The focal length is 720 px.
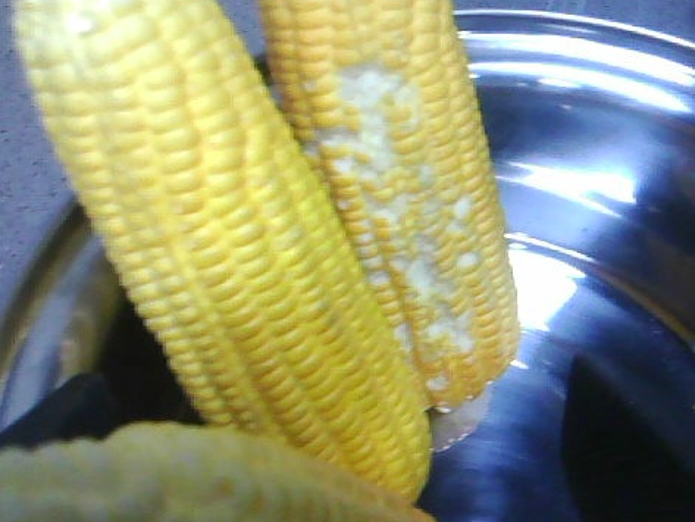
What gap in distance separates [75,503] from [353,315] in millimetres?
98

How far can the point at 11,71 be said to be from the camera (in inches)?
15.42

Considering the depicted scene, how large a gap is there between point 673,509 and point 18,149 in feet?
1.14

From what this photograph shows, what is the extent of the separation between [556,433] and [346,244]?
123 millimetres

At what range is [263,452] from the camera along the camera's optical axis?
3.46 inches

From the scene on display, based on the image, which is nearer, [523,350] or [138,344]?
[138,344]

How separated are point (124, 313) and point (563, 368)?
15.6 cm

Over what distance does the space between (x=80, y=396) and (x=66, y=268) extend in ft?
0.21

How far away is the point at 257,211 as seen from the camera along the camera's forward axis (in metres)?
0.15

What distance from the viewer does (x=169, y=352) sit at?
16.4 cm

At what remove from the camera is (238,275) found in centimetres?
15.0

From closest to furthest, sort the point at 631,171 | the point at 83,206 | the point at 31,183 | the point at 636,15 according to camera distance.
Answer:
the point at 83,206
the point at 631,171
the point at 31,183
the point at 636,15

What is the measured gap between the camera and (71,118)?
13.5 centimetres

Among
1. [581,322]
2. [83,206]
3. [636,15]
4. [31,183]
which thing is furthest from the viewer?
[636,15]

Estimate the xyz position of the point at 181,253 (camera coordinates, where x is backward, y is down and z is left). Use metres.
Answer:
(-0.146, -0.001, 0.033)

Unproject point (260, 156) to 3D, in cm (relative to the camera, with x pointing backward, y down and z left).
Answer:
(-14.5, -2.1, 1.7)

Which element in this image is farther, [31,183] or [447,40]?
[31,183]

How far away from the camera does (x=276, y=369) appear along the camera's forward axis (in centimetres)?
16.1

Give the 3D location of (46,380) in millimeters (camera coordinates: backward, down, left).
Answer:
(-152, 25, 62)

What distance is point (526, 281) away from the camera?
256mm

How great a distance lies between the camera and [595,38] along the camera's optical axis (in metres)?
0.21

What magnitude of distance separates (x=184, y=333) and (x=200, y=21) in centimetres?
6.6
